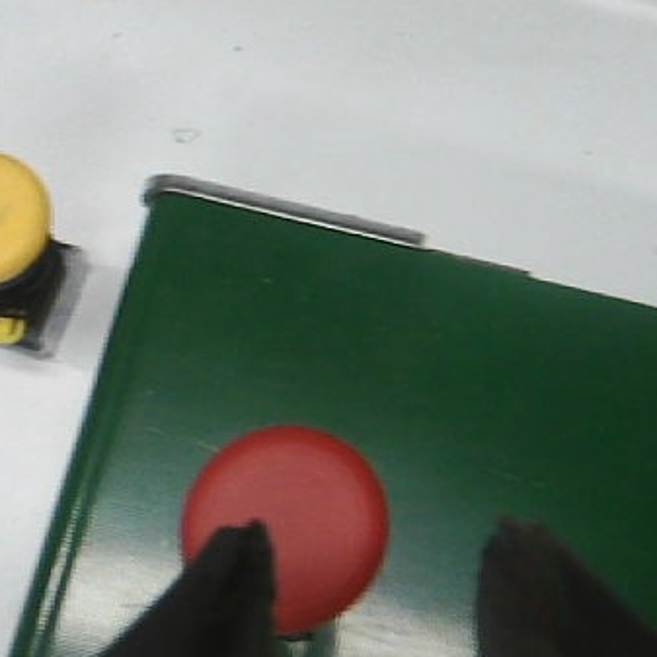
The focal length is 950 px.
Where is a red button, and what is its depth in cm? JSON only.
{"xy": [293, 478], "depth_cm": 18.1}
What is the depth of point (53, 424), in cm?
31.2
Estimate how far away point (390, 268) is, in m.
0.268
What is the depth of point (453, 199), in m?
0.351
